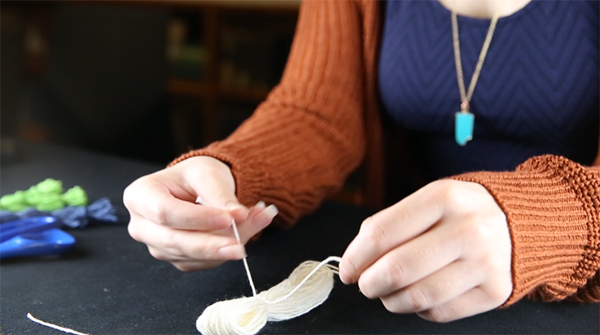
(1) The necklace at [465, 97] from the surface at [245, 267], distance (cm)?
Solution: 30.6 cm.
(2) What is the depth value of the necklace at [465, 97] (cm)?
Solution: 87.0 cm.
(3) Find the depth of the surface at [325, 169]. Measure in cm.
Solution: 87.1 cm.
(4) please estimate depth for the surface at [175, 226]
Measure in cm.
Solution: 65.9 cm.
